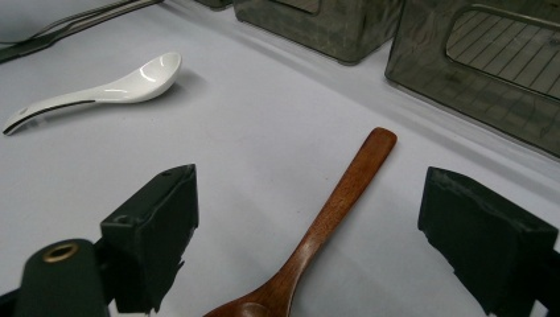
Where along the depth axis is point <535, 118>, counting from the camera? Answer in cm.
15.1

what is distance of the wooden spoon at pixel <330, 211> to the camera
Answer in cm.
13.8

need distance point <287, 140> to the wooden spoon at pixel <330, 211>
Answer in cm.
5.9

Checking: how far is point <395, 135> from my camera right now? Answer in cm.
16.8

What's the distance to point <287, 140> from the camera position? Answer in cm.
18.0

